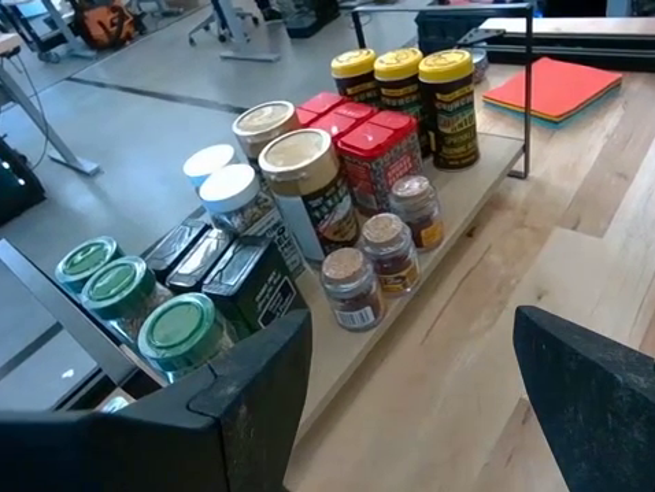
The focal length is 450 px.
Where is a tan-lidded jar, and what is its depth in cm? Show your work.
Pixel: (299, 163)
Endpoints: (280, 208), (344, 180)
Apparent span = √((344 − 280)² + (208 − 180)²) = 70 px
Actual span ≈ 5.4 cm
Distance from the camera = focal length × actual span ÷ apparent span = 450 × 5.4 ÷ 70 = 34.7 cm
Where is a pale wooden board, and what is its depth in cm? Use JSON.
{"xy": [6, 41], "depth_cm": 217.0}
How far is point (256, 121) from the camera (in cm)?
39.0
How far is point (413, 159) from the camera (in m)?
0.408
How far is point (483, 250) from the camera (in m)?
0.433
